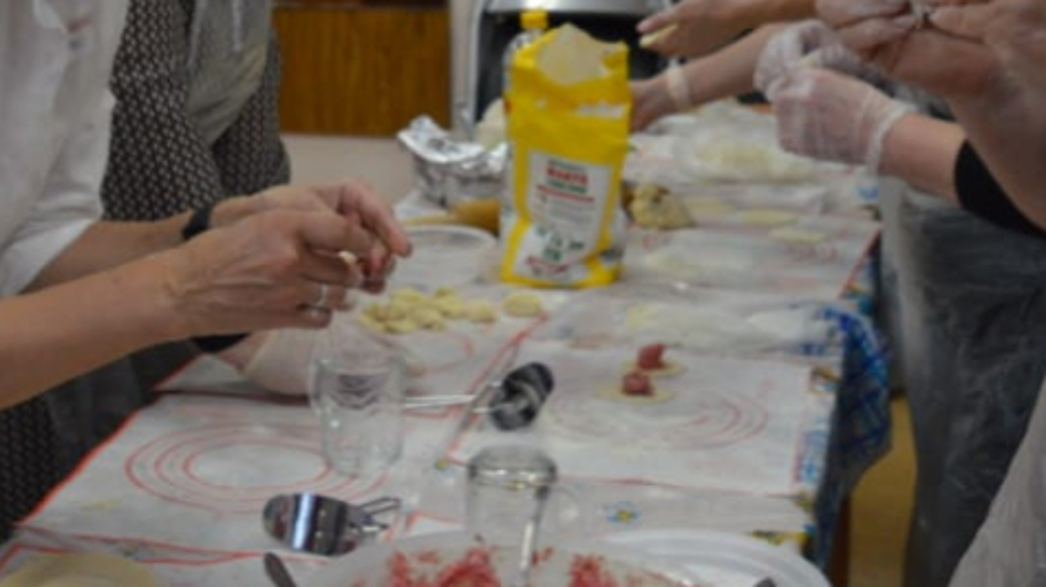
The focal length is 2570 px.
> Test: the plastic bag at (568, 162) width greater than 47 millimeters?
Yep
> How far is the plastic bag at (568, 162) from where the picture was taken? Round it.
Around 239 centimeters
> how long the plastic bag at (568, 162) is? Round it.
Around 24 centimeters
